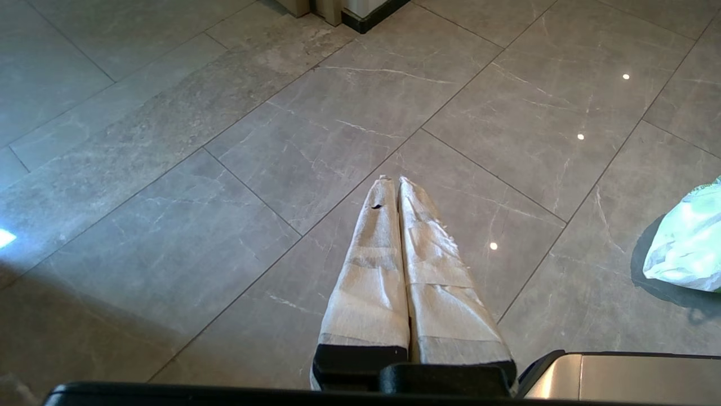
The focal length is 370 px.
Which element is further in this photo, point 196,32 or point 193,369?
point 196,32

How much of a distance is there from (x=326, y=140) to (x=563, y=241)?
0.595 metres

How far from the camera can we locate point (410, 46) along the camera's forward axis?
1102 millimetres

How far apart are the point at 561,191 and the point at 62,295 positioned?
3.614 ft

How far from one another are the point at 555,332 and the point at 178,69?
1.179 m

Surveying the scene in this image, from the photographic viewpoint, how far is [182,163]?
0.898m

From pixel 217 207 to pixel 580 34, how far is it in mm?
1178

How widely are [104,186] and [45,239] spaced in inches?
6.35

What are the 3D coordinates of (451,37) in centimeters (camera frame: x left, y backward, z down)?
(-28.6, -111.9, -52.8)

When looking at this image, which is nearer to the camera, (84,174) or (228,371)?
(228,371)

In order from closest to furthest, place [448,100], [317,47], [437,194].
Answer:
1. [437,194]
2. [448,100]
3. [317,47]

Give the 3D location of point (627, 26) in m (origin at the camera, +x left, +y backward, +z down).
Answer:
(-0.848, -1.135, -0.575)

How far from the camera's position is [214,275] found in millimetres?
755

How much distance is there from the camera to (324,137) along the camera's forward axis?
93.4 cm

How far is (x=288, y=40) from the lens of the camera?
3.701 ft

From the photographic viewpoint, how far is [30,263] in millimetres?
780

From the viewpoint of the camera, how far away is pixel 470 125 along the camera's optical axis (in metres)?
0.945

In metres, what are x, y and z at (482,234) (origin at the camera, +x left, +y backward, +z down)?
(-0.269, -0.793, 0.055)

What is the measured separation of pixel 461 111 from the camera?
96.7 centimetres

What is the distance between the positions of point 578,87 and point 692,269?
585mm

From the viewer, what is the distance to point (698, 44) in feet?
3.565

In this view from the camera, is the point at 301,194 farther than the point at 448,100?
No

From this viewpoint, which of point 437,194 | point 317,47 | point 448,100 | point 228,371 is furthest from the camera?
point 317,47
